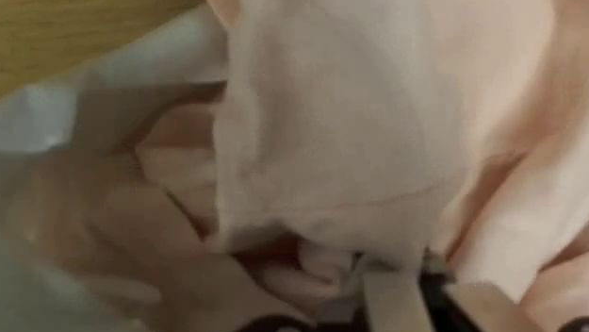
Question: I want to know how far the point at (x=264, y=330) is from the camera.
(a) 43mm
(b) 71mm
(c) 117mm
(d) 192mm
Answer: (c) 117mm

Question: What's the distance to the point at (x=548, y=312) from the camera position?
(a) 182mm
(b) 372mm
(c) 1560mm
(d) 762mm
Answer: (a) 182mm

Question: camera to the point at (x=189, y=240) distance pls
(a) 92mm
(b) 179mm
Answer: (b) 179mm

